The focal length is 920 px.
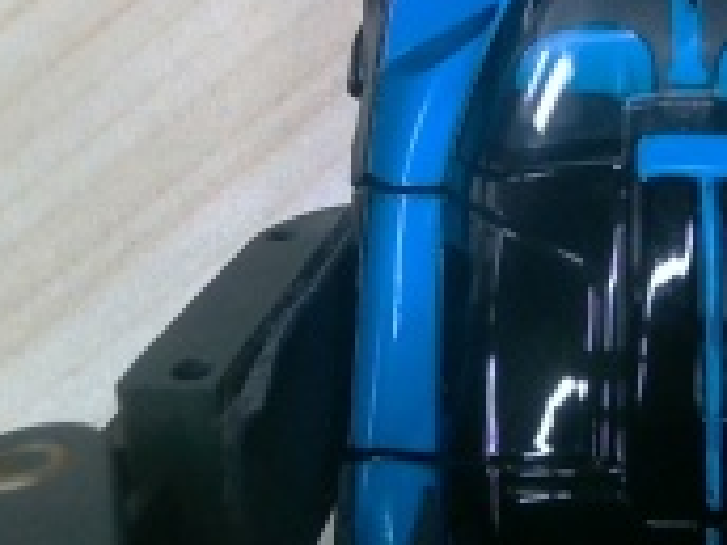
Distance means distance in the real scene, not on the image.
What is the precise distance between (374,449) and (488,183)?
2.5cm

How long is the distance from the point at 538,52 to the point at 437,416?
0.034 metres

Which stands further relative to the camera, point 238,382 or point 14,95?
point 14,95

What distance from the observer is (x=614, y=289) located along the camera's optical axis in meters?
0.073

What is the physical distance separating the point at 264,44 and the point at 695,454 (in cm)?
7.9

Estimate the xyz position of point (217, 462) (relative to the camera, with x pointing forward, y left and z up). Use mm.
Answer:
(66, 9, -13)

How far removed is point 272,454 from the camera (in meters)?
0.071

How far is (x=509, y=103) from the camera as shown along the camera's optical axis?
82mm

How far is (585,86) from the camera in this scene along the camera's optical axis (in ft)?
0.262

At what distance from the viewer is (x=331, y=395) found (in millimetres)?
82

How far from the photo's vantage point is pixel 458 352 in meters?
0.080

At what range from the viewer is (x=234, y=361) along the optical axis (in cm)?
6.9

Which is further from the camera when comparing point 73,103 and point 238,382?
point 73,103

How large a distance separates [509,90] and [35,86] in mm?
70

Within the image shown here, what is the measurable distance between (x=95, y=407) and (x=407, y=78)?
5.7cm

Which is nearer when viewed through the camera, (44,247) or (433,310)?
(433,310)

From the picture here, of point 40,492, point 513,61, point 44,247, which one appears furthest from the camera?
point 44,247

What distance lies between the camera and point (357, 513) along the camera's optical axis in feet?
0.257

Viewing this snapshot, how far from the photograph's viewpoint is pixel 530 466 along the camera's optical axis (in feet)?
0.243

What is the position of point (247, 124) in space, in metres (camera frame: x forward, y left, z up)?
(0.120, 0.014, 0.019)

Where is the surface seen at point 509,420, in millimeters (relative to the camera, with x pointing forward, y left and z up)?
(76, -12, -12)

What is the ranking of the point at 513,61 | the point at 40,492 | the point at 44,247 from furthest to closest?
the point at 44,247
the point at 513,61
the point at 40,492
